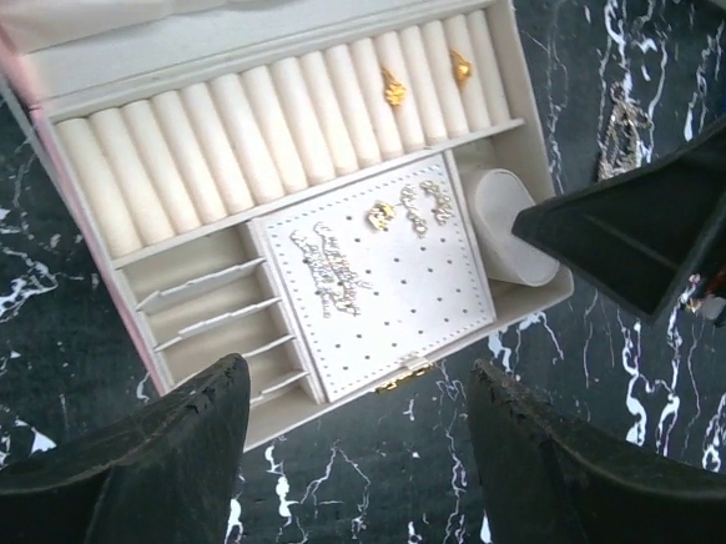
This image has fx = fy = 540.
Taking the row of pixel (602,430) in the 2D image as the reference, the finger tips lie above it.
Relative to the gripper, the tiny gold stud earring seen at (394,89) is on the right.
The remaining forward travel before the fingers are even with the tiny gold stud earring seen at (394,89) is 17.0 cm.
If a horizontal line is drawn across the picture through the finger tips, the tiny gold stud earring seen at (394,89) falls above it.
